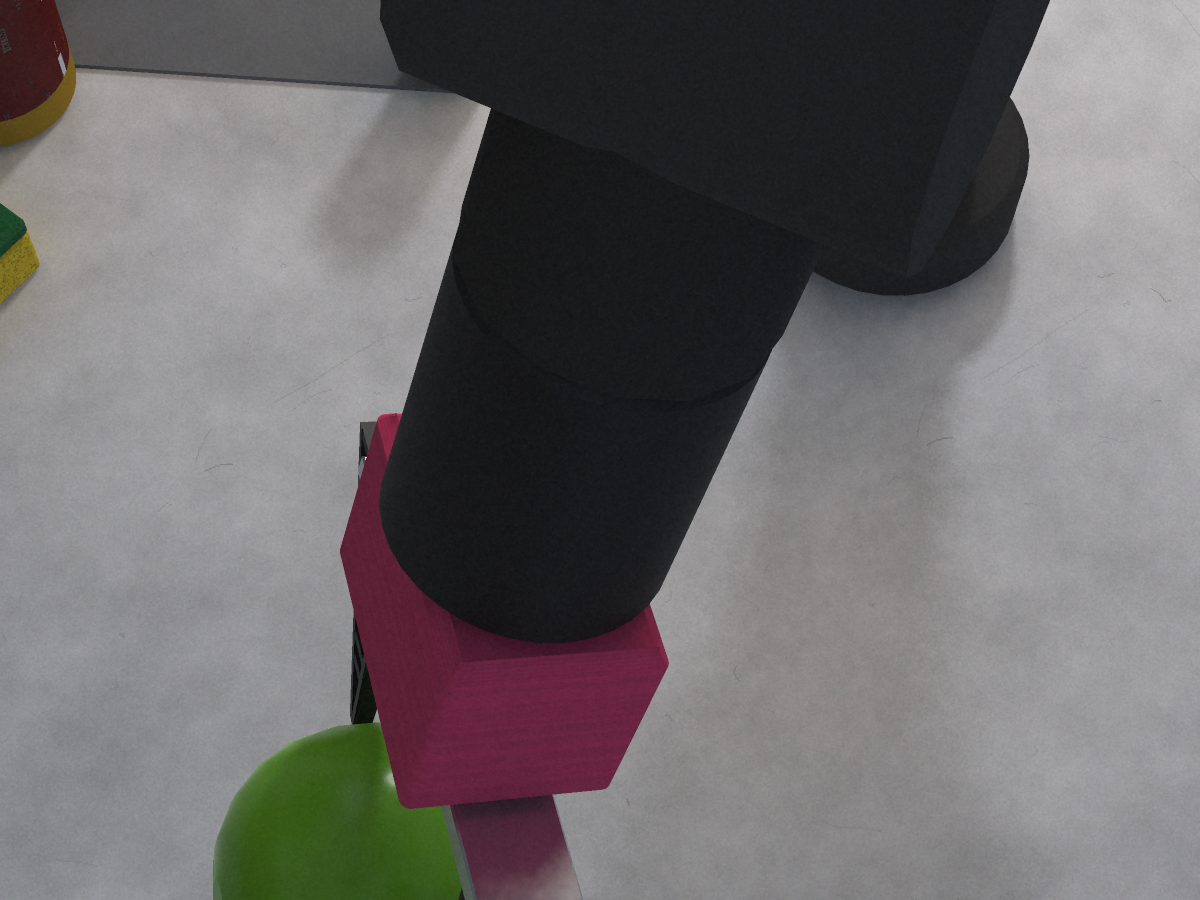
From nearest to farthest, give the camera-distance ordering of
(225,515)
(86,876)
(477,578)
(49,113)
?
1. (477,578)
2. (86,876)
3. (225,515)
4. (49,113)

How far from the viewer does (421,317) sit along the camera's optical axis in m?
0.839

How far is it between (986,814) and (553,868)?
13.61 inches

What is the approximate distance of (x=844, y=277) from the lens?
32.98 inches

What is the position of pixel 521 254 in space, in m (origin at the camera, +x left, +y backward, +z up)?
(0.012, -0.348, 0.030)

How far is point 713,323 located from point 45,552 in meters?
0.495

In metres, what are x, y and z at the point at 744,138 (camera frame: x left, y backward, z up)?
(-0.019, -0.304, 0.041)

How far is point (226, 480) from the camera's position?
0.807m

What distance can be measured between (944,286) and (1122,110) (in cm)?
11.3

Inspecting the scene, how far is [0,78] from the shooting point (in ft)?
2.735

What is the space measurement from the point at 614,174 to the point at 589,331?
31 millimetres

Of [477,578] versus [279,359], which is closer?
[477,578]

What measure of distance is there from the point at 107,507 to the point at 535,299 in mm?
481

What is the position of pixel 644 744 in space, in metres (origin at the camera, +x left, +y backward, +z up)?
(-0.015, -0.765, -0.099)

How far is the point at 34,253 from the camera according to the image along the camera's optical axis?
83.6cm

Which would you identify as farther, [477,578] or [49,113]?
[49,113]

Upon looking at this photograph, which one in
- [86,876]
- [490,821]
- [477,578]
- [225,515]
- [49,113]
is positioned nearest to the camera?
[477,578]

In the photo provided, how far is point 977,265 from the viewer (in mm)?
843

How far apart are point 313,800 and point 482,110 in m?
0.435

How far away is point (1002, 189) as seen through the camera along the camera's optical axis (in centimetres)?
82.6

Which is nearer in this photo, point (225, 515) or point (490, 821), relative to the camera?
point (490, 821)

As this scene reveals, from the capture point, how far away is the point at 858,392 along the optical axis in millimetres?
827

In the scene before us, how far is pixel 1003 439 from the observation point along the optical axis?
0.819m
